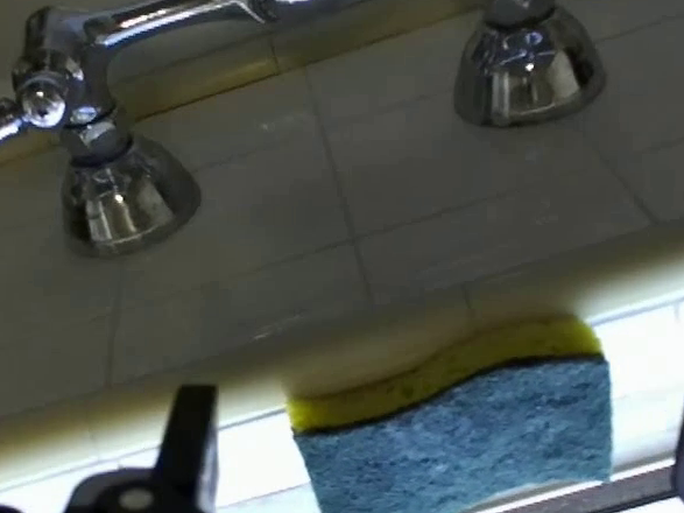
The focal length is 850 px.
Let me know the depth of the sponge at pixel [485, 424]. About 30.7 cm from the camera.
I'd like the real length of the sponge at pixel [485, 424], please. 11.1 cm, roughly.
